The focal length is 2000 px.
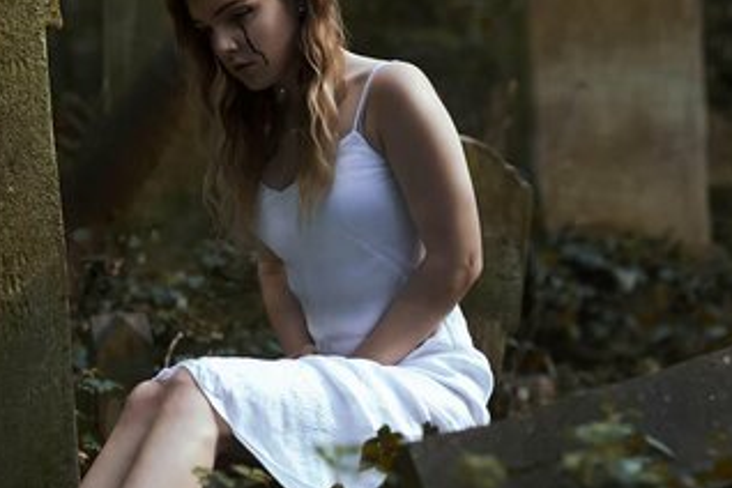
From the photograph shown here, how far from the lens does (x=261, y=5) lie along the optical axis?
12.7 feet

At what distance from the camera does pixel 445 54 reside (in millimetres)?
11551

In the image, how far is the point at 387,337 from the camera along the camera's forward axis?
3.88 m

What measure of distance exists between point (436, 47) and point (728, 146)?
5.99 feet

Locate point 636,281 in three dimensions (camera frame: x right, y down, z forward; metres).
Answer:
(1.07, 0.15, 7.93)

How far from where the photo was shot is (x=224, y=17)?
3.84 metres

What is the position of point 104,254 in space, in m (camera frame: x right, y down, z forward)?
(-0.82, 0.03, 6.28)

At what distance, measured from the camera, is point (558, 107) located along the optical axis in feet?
31.4

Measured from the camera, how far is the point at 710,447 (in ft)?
10.2

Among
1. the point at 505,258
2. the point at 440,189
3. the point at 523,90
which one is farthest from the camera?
the point at 523,90

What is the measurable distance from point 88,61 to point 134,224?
133 inches

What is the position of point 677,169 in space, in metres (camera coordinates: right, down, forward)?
(1.49, -0.36, 9.51)

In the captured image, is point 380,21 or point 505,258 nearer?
point 505,258

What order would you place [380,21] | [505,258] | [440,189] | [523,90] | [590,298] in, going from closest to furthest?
[440,189] → [505,258] → [590,298] → [523,90] → [380,21]

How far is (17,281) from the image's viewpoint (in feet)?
13.4

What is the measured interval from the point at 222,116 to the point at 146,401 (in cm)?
79

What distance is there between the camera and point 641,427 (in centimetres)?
313

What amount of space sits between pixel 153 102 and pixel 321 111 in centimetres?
263

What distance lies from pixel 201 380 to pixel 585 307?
442 cm

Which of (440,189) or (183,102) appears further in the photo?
(183,102)

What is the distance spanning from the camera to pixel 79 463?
4239 mm

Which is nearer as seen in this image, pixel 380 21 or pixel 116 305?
pixel 116 305

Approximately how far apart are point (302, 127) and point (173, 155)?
4153 mm
